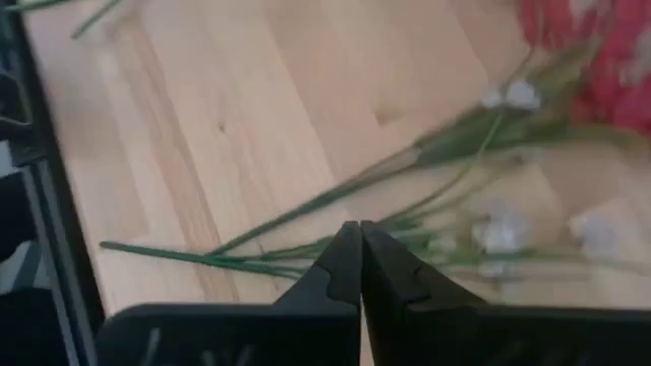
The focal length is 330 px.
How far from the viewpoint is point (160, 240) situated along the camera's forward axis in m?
0.224

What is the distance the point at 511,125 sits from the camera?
0.234 meters

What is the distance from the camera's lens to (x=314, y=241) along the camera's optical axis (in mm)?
223

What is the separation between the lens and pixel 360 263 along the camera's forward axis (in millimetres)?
80

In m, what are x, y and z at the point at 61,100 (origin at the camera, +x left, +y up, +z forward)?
(0.210, 0.065, 0.261)

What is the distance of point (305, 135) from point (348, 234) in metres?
0.154

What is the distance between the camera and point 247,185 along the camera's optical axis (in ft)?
0.755

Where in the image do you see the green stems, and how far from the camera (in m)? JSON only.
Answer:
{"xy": [304, 212], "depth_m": 0.227}

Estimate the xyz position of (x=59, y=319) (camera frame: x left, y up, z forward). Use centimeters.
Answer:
(17.1, -8.9, 21.2)

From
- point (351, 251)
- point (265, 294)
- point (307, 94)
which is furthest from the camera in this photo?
point (307, 94)

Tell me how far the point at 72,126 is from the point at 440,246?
29.1 cm

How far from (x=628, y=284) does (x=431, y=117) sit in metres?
0.169

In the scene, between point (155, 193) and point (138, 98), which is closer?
point (155, 193)

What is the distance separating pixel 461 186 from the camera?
229 mm

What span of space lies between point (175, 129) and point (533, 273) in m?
0.270

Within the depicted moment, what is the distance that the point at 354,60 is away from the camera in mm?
249

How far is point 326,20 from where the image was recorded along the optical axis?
0.261m

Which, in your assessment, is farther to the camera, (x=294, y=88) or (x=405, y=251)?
(x=294, y=88)
